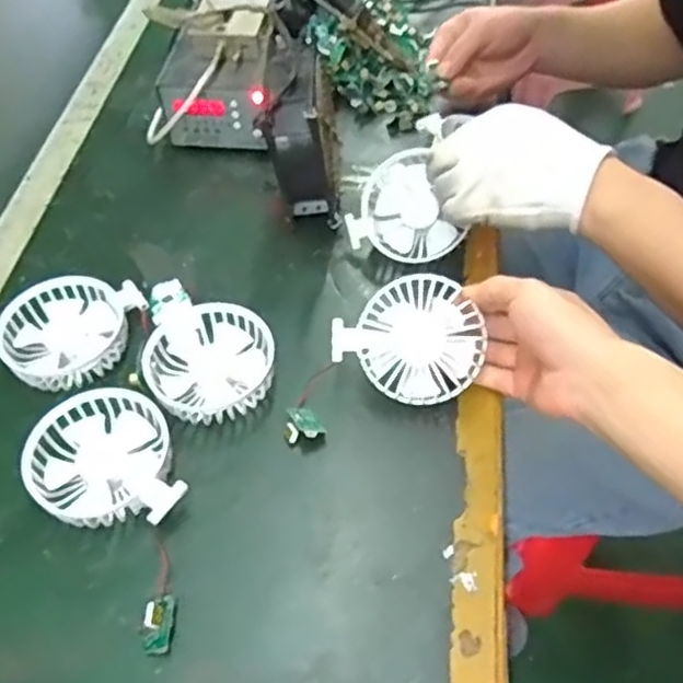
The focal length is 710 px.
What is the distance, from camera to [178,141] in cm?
67.3

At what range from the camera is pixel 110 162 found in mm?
676

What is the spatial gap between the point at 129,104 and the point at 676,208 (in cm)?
53.3

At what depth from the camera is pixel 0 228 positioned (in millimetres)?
620

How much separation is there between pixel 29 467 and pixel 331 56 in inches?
19.31

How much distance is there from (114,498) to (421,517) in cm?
19.3

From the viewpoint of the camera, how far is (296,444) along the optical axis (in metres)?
0.48

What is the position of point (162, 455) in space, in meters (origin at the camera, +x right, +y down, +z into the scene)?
(-0.114, 0.073, 0.451)

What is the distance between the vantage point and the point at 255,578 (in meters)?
0.42

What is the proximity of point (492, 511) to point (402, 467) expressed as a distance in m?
0.06

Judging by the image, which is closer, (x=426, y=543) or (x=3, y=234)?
(x=426, y=543)

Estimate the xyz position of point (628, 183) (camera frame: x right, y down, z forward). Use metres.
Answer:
(0.189, -0.104, 0.465)

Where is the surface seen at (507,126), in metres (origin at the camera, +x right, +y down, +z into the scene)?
(0.116, -0.150, 0.492)

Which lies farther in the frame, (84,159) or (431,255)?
(84,159)

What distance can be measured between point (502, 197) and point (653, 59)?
0.39 metres

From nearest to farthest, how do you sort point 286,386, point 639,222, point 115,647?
point 115,647 < point 639,222 < point 286,386

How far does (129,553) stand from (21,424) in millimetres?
136

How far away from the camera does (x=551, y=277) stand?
75.1 cm

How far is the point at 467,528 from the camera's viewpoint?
440mm

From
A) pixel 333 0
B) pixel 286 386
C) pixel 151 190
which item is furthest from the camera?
pixel 151 190

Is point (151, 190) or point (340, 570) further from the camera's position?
point (151, 190)

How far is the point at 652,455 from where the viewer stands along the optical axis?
372 mm

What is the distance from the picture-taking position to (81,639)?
15.95 inches
